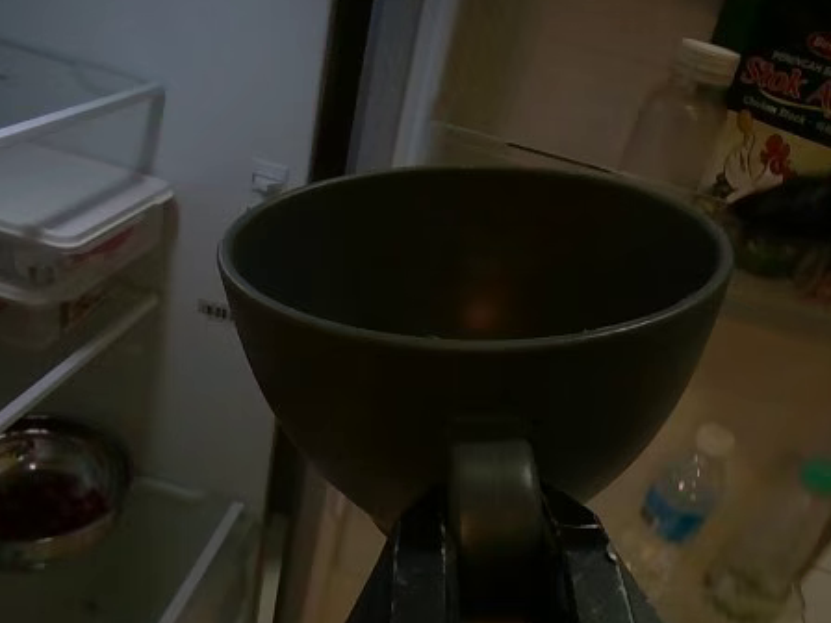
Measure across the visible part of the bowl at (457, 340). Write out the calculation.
Real size: about 7.7 cm
Endpoints: (253, 373), (724, 297)
Apparent size = sqrt((724 - 253)^2 + (373 - 297)^2) = 477 px
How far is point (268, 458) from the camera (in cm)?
71.7
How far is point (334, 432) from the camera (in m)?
0.117
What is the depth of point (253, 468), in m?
0.726
